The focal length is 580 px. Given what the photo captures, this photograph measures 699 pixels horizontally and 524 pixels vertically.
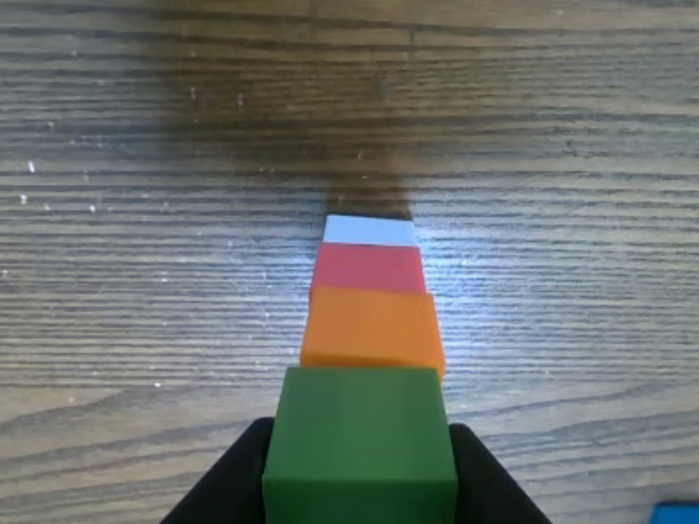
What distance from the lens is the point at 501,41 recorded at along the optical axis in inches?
6.00

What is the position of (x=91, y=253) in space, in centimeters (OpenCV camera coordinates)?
(-8.0, -0.2, 18.3)

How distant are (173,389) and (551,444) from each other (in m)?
0.137

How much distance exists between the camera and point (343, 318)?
0.397 feet

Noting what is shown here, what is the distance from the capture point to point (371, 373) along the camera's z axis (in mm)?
102

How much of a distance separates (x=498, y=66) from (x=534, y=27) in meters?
0.013

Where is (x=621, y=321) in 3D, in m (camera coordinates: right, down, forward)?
(0.088, 0.019, 0.186)

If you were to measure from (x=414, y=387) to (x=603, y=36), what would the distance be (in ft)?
0.363

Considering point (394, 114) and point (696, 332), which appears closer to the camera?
point (394, 114)

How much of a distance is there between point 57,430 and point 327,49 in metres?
0.166

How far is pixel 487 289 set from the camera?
183mm

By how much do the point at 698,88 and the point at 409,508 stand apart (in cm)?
14.0

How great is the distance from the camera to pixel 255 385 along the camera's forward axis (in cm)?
20.2

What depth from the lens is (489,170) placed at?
16.7 centimetres

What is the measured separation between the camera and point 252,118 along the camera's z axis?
0.537 feet

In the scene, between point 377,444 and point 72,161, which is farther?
point 72,161

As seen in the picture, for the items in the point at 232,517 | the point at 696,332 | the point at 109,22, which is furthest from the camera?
the point at 696,332

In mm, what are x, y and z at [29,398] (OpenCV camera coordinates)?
(-114, 49, 208)

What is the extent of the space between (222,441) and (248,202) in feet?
0.307

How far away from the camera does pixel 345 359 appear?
11.0cm

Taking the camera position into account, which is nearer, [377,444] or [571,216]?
[377,444]

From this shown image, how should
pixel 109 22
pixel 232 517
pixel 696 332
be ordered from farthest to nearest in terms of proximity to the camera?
1. pixel 696 332
2. pixel 109 22
3. pixel 232 517

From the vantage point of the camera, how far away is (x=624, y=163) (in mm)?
164
